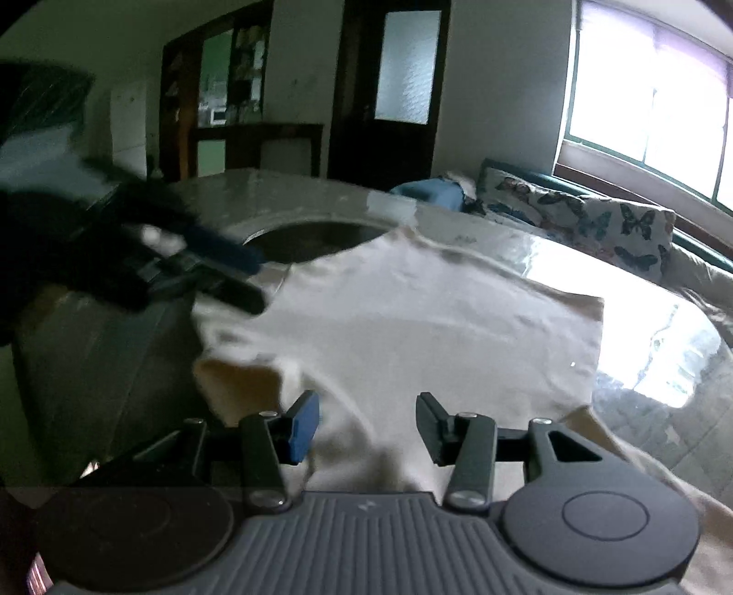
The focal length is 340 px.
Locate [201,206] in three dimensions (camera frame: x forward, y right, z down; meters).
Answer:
(0.541, -0.296, -0.203)

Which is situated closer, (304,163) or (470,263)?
(470,263)

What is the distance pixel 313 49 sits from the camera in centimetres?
209.5

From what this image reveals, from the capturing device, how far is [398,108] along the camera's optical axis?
243.9cm

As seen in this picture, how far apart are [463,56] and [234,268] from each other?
7.426ft

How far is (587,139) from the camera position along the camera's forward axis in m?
1.969

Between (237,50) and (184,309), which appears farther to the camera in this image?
(237,50)

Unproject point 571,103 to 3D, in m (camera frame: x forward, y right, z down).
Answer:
(1.896, 1.584, -1.670)

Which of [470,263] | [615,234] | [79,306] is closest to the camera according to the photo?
[79,306]

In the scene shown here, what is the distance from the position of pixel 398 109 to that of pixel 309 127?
752 mm

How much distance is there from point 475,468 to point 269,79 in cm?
331.0

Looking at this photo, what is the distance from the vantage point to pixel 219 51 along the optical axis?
9.716 feet

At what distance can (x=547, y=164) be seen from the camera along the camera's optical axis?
1.687m

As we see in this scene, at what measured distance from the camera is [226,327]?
23.4 cm

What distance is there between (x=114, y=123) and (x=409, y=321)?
4.344 meters

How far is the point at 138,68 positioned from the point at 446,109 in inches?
147.97

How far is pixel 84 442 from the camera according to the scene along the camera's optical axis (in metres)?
0.140

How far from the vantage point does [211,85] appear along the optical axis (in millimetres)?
3573

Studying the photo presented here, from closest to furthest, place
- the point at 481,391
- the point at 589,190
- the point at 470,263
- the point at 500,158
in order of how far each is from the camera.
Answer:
the point at 481,391 → the point at 470,263 → the point at 589,190 → the point at 500,158

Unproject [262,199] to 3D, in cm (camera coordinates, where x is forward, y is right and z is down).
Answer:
(59.2, -19.4, -22.3)

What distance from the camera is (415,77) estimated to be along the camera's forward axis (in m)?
2.237

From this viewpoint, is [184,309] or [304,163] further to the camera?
[304,163]

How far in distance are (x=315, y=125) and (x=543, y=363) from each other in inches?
106.12
